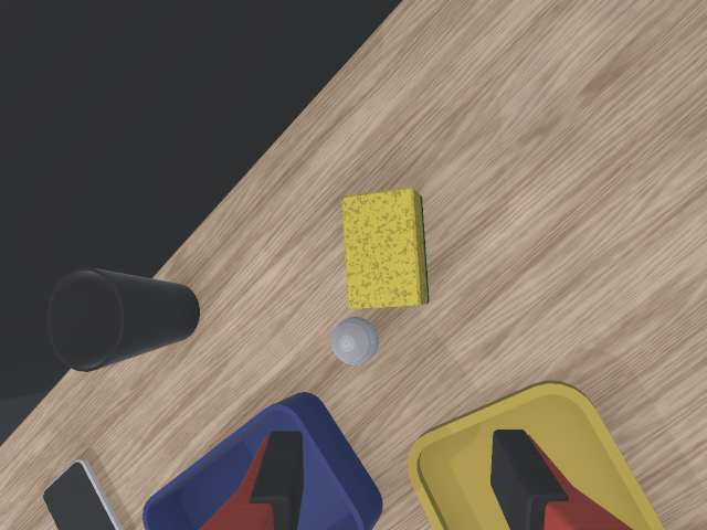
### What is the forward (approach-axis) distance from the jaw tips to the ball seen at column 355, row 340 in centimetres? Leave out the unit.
26.0

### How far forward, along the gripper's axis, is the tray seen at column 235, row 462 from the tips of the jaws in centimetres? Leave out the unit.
30.8

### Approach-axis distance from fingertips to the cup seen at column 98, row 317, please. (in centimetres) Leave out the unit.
32.4

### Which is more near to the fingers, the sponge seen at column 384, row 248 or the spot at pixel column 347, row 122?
sponge seen at column 384, row 248

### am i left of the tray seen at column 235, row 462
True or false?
False

